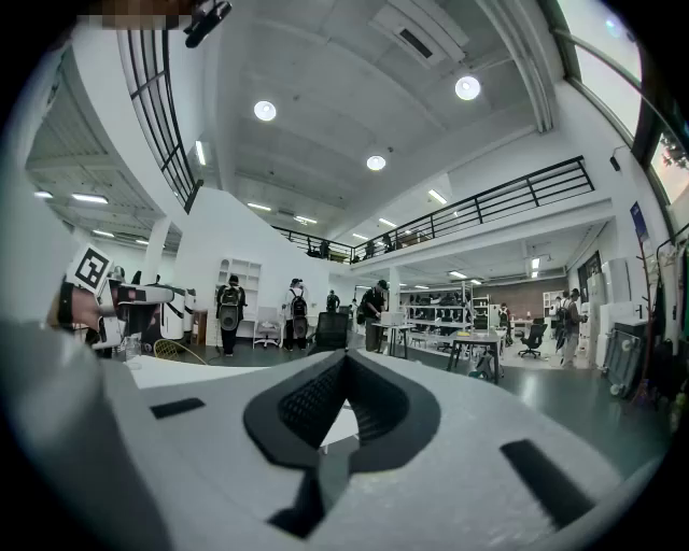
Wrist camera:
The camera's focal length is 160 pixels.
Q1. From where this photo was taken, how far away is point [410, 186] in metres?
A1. 4.74

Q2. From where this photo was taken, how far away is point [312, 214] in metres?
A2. 8.71

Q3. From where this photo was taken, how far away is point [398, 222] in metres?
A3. 7.91

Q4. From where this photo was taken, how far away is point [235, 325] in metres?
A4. 2.44

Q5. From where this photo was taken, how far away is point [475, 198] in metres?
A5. 2.97

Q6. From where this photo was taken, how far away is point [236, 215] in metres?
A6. 3.55

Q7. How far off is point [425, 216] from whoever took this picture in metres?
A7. 4.13

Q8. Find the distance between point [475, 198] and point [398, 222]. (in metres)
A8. 5.01

